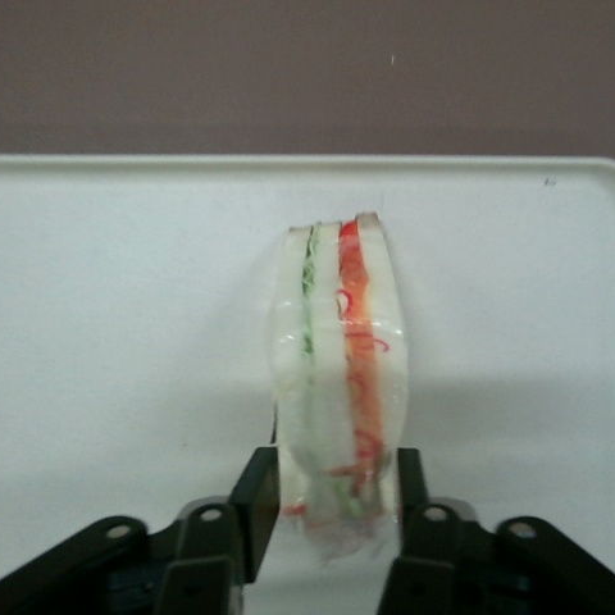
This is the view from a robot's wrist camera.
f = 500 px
How far must I translate sideways so my jaws align with the tray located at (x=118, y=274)? 11.1 cm to the left.
Advance the TCP 6 cm along its approach direction: would it remain short of the tray? Yes or no? Yes.
Up or down, going by the wrist camera, to point the end effector at the tray? Up.
